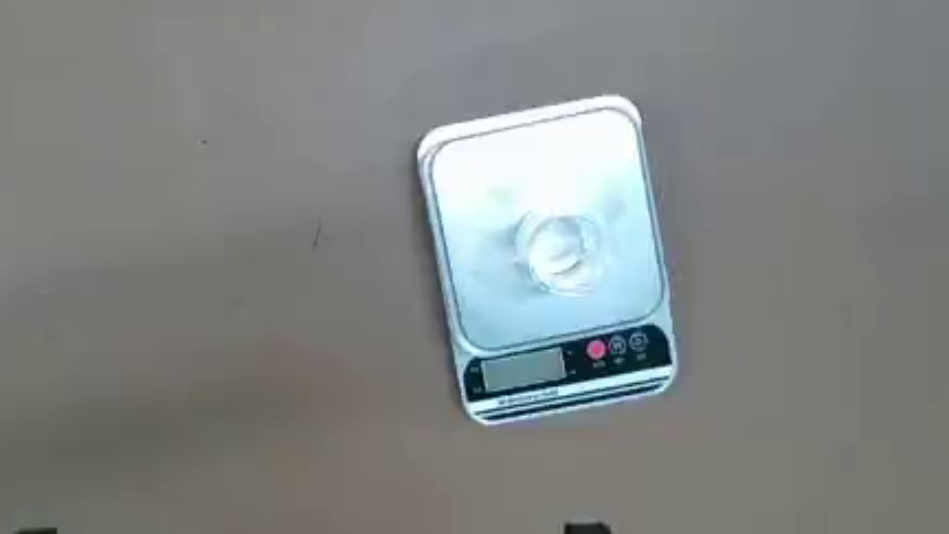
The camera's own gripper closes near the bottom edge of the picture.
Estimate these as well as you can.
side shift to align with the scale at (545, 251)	4.8 inches right
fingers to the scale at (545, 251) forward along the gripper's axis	15.8 inches
